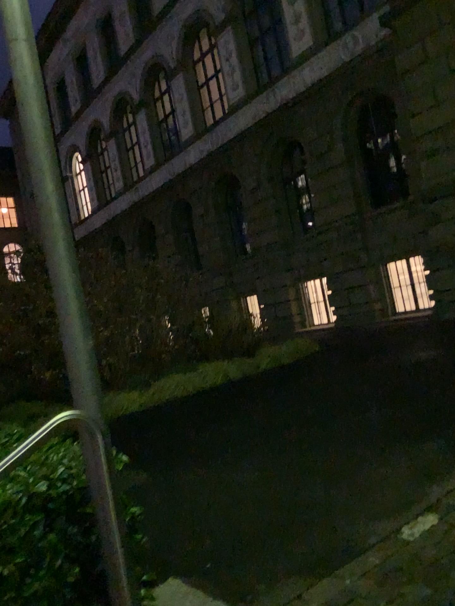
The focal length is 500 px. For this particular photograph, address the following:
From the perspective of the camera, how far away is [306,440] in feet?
14.2

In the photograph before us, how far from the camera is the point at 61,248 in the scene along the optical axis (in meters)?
1.96

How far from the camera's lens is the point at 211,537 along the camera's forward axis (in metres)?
2.76

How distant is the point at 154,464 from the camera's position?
15.3 ft

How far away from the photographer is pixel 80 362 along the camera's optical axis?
1.93 meters

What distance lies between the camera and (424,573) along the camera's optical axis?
79.0 inches

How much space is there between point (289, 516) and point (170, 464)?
1940 mm

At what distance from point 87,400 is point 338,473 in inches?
86.5

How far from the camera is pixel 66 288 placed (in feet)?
6.34

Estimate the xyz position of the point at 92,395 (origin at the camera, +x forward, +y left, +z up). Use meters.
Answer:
(1.78, 0.47, -0.35)

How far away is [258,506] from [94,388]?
1696 millimetres

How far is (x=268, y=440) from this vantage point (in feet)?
15.1

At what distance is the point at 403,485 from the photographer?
9.63 feet

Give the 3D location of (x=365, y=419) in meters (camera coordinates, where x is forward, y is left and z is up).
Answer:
(4.56, -1.25, -1.11)

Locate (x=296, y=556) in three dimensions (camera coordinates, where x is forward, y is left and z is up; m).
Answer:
(2.34, -0.32, -1.21)
